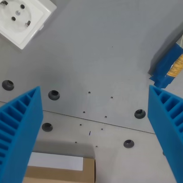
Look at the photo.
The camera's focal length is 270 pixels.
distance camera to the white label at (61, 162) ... 442 mm
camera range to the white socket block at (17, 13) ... 331 mm
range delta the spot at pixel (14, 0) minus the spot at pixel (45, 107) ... -104 mm
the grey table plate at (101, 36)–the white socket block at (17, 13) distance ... 115 mm
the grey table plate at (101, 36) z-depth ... 375 mm
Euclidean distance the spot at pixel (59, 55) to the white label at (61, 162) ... 179 mm
